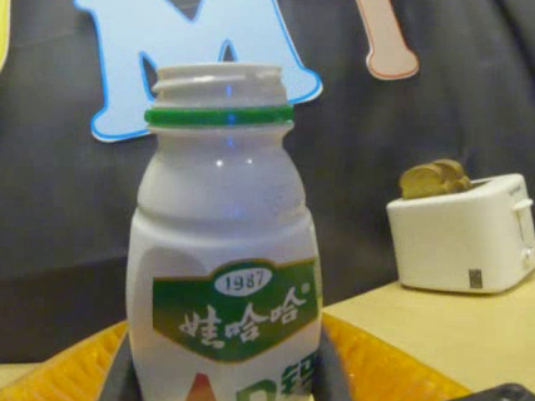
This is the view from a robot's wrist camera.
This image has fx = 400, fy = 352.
A string stretched from the lid at <217, 94> to the bottle at <222, 263> would measure 45 millimeters.
The length of the lid at <217, 94> is about 32 millimeters.
